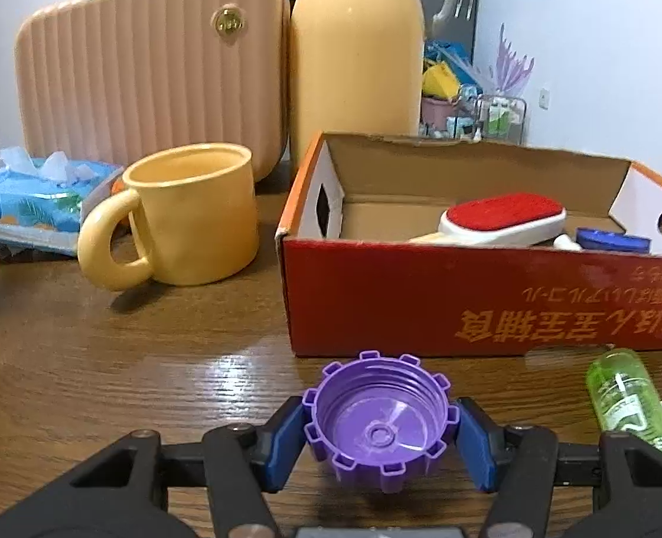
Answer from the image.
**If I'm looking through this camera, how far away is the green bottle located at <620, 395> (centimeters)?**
16.1

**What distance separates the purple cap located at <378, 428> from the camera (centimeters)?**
14.6

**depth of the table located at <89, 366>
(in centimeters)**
22.9

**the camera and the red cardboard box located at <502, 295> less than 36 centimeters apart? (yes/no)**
Yes

